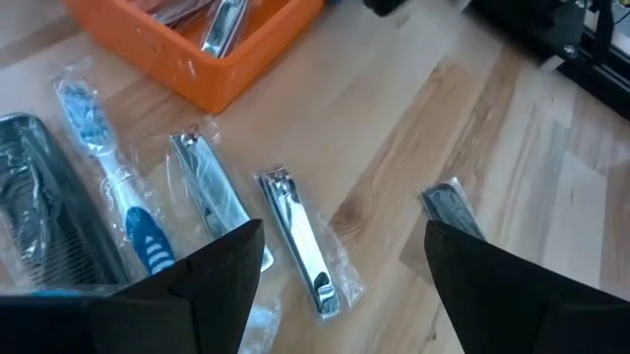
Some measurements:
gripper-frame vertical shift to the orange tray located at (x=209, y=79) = up 0.047 metres
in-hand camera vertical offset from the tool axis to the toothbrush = up 0.024 metres
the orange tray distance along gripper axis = 0.059 metres
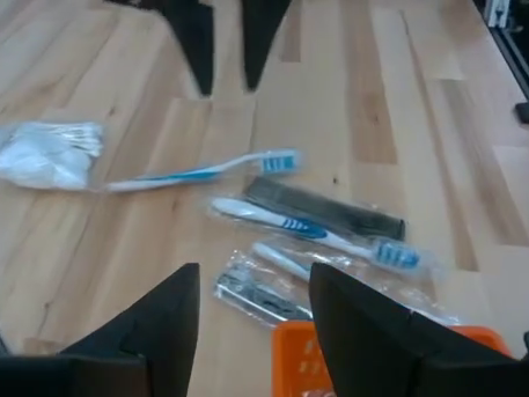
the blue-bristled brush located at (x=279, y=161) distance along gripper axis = 0.234 metres
